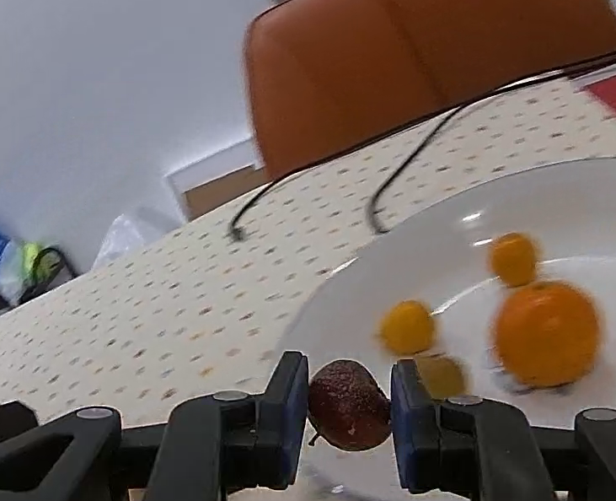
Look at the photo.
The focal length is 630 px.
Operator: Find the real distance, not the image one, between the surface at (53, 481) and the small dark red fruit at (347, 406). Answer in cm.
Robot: 6.6 centimeters
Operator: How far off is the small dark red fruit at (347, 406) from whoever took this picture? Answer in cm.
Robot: 12.4 centimeters
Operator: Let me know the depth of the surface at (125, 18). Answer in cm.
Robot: 165.9 centimeters
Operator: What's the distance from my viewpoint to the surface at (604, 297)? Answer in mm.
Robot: 247 millimeters
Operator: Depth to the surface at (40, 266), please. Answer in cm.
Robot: 187.7 centimeters
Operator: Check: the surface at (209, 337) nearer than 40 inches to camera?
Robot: Yes
